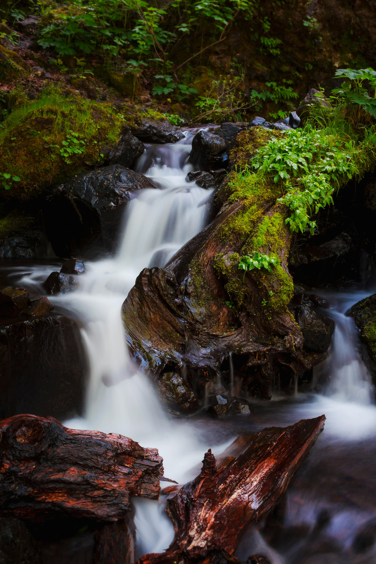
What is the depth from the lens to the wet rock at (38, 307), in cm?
366.8
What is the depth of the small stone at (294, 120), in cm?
703.9
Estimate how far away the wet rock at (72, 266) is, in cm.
519.1
